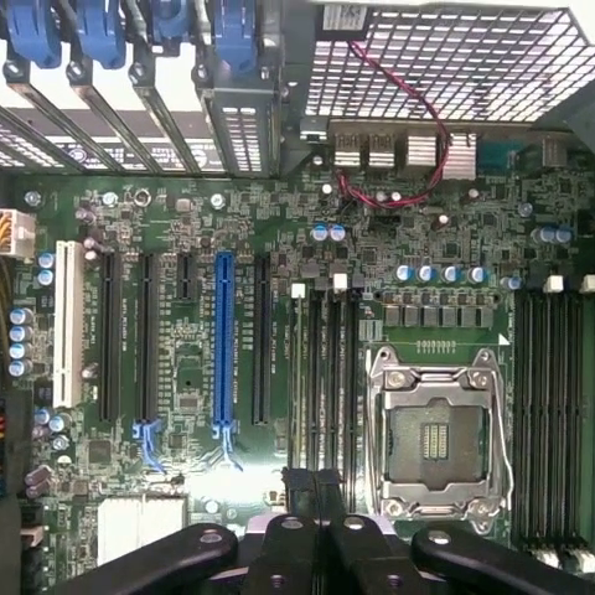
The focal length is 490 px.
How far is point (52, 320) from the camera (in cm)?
26.8
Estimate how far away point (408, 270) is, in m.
0.266
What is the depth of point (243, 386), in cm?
27.1
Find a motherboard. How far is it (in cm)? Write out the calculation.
Pixel: (224, 334)
Endpoints: (15, 381), (517, 356)
Span in pixels = sqrt((517 - 15)**2 + (381 - 356)**2) = 503 px
Actual span ~ 28.0 cm
Depth = focal length * actual span / span in pixels = 490 * 28.0 / 503 = 27.3 cm
